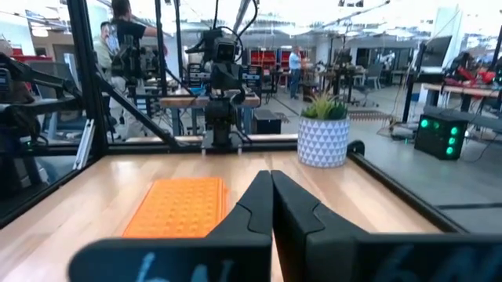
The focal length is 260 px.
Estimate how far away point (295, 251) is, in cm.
7.4
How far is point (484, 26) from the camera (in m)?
3.531
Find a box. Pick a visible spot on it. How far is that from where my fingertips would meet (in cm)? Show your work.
Where the fingertips would meet: pixel (274, 184), depth ~ 10.9 cm
Box: pixel (179, 205), depth ~ 37.7 cm
Ahead = object depth - fingertip depth = 37.7 - 10.9 = 26.8 cm
Right of the fingertips ~ -11.5 cm
Down from the fingertips ~ 7.8 cm
Straight-line distance = sqrt(ahead**2 + right**2 + down**2) = sqrt(26.8**2 + (-11.5)**2 + 7.8**2) = 30.2 cm
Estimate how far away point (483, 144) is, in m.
3.600
